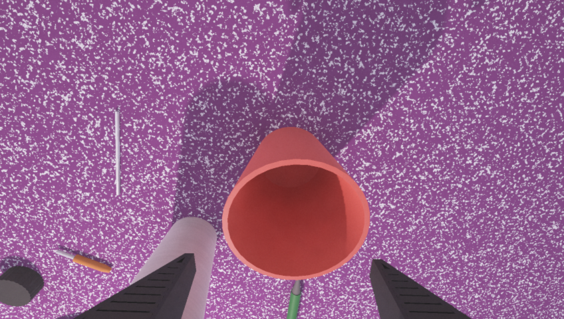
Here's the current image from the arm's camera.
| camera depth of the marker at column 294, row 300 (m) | 0.300 |
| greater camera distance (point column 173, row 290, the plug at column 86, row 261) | plug at column 86, row 261 |
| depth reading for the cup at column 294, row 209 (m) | 0.225 |
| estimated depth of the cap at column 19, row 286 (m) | 0.277 |
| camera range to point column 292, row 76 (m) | 0.214 |
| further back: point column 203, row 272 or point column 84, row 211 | point column 84, row 211 |
